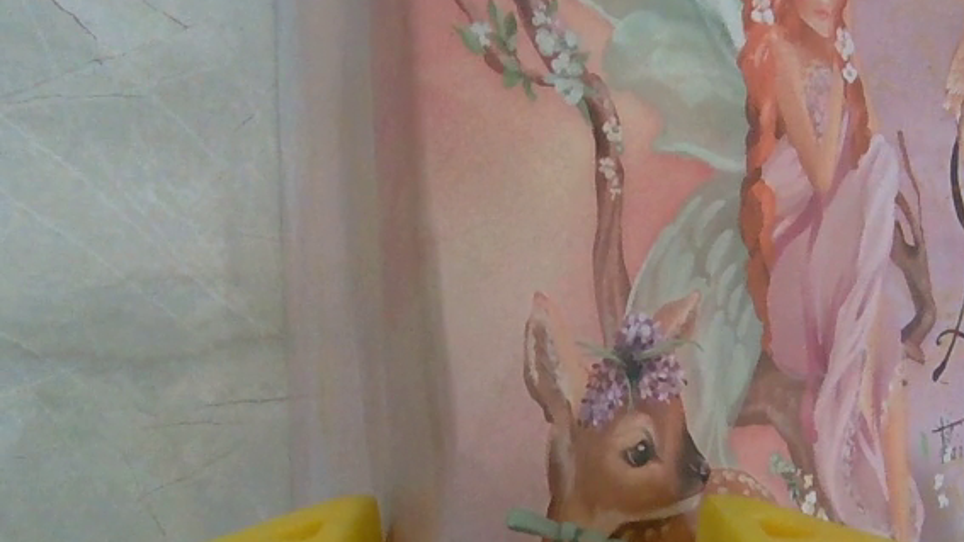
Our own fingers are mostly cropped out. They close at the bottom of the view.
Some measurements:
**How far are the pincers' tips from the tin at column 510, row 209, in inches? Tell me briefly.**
About 1.8 inches.

